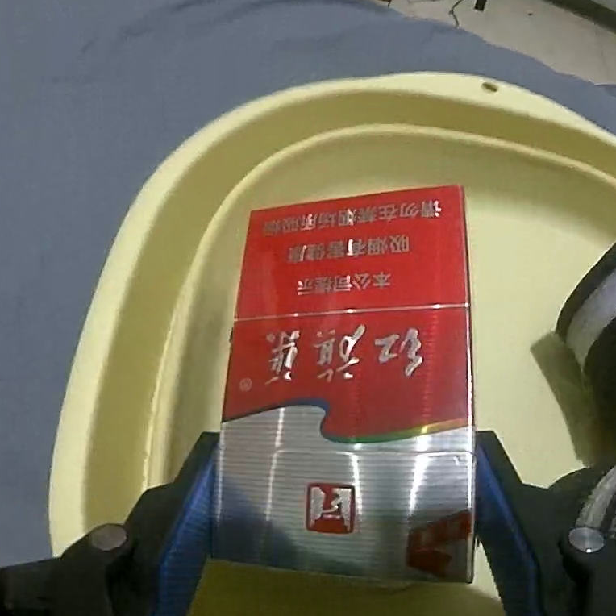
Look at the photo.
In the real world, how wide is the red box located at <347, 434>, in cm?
5.3 cm

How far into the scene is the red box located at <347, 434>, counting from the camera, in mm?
It's 99 mm away.

